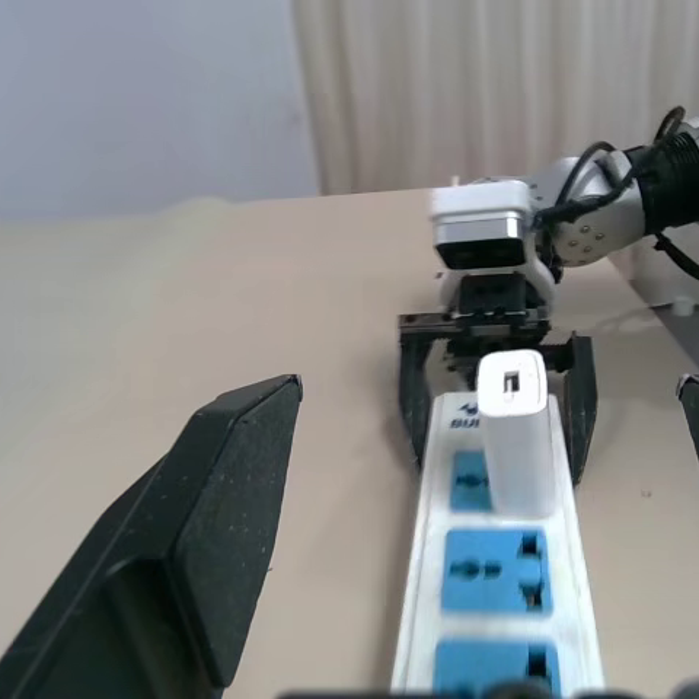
- Would shoving the white charger leftward bring it closer to the middle of the picture?
1: yes
2: no
- 1
- Is it true that the white charger is anywhere but the right half of the image?
1: yes
2: no
- 2
